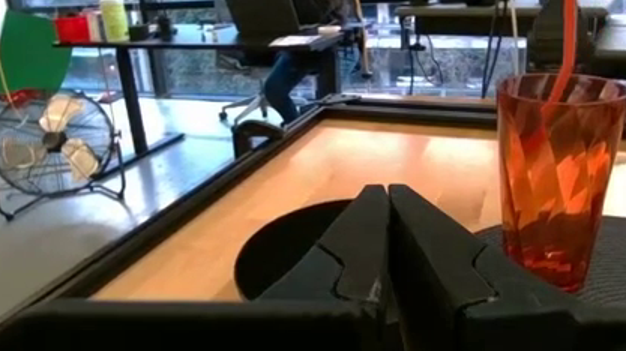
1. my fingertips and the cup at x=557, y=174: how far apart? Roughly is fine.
10 in
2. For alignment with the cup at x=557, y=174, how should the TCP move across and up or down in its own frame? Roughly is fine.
5 in to the right, 4 in down
